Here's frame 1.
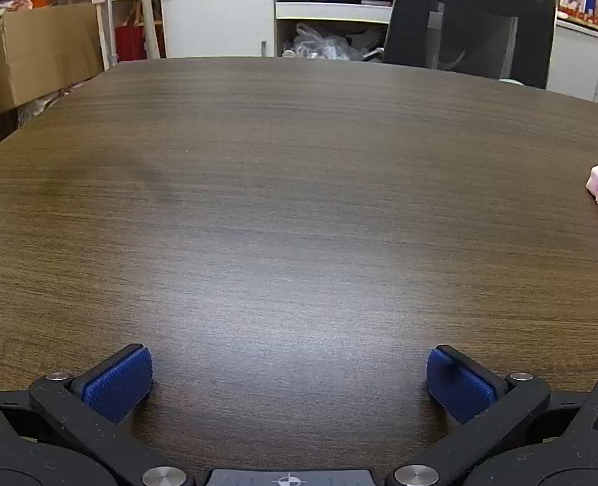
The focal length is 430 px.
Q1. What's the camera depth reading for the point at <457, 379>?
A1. 0.117 metres or so.

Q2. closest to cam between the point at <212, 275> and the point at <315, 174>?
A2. The point at <212, 275> sits closer.

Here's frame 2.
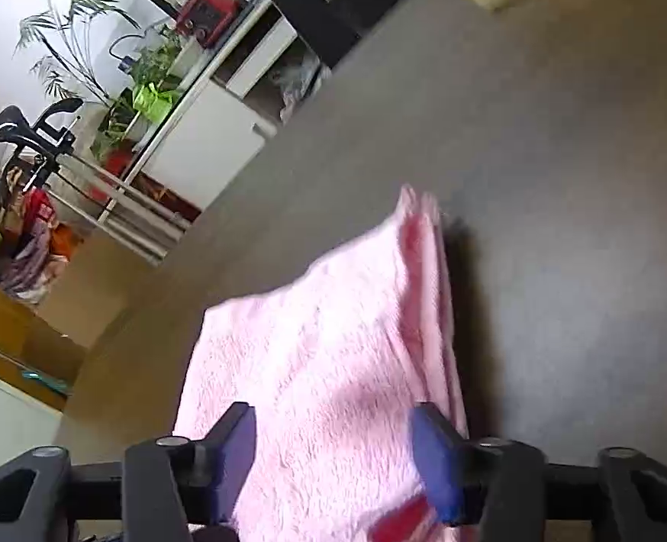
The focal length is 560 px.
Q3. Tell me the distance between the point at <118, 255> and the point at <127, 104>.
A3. The distance is about 0.540 metres.

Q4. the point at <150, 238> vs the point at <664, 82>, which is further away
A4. the point at <150, 238>

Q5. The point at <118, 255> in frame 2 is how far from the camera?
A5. Somewhere near 1.978 metres.

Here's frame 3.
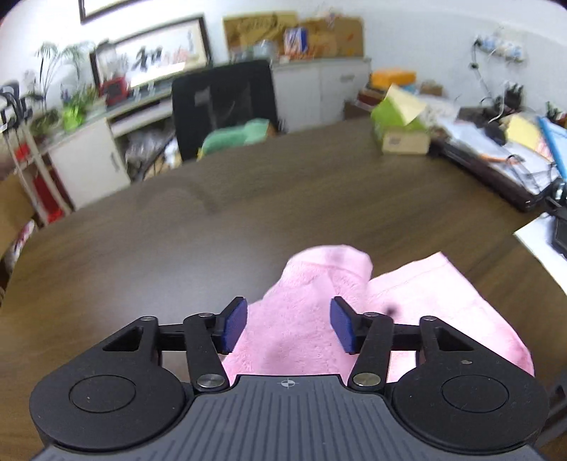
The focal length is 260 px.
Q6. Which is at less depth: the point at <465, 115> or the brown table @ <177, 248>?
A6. The brown table @ <177, 248>.

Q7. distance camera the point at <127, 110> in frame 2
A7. That's 1.847 metres.

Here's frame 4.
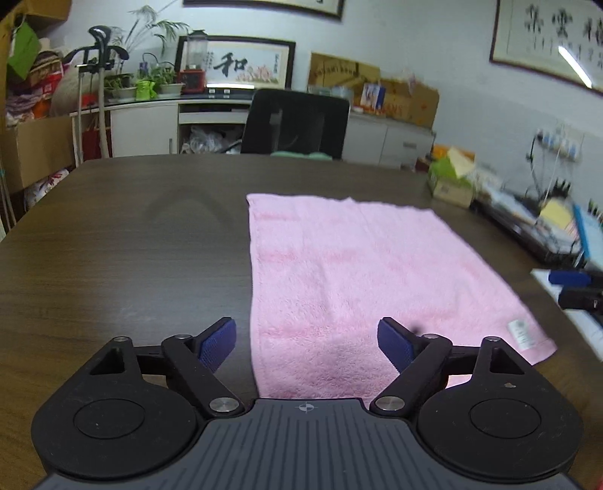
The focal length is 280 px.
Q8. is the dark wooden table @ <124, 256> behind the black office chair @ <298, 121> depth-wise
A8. no

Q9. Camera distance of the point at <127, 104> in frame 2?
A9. It's about 1.842 metres away.

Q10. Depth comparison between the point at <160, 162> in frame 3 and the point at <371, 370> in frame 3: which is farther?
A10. I think the point at <160, 162> in frame 3.

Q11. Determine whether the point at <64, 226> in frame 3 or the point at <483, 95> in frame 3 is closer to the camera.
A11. It's the point at <64, 226> in frame 3.

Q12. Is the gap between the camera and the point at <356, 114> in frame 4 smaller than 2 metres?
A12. yes

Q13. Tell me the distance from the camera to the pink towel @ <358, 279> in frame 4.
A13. That's 0.276 metres.

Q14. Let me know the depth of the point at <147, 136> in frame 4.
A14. Roughly 1.275 metres.

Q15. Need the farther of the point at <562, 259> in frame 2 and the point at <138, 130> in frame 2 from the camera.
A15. It's the point at <138, 130> in frame 2.

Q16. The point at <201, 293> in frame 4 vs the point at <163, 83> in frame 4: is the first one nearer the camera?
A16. yes

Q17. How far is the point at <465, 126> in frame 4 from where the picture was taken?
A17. 1.408 metres or so.

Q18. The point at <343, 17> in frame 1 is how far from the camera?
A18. 1.326 metres.

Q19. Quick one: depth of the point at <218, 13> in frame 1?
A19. Somewhere near 1.339 metres.

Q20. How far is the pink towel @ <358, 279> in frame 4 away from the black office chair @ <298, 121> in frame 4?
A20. Best guess: 1.023 metres.

